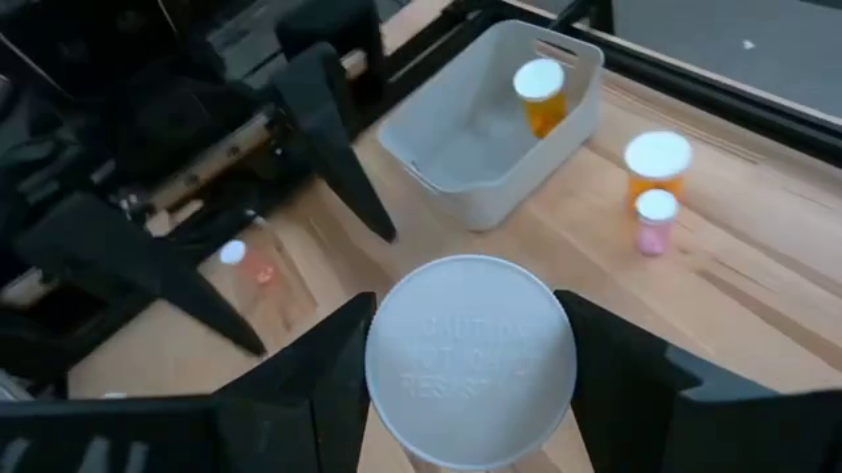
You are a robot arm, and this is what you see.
In the photo, the white bin at (463, 143) appears, relative to the pink medicine bottle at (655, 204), more to the left.
In this shot, the vertical image direction of the white cap at (540, 76) with respect to the pink medicine bottle is up.
Pushing the pink medicine bottle to the white bin at (463, 143) moves it, in depth from the camera, farther
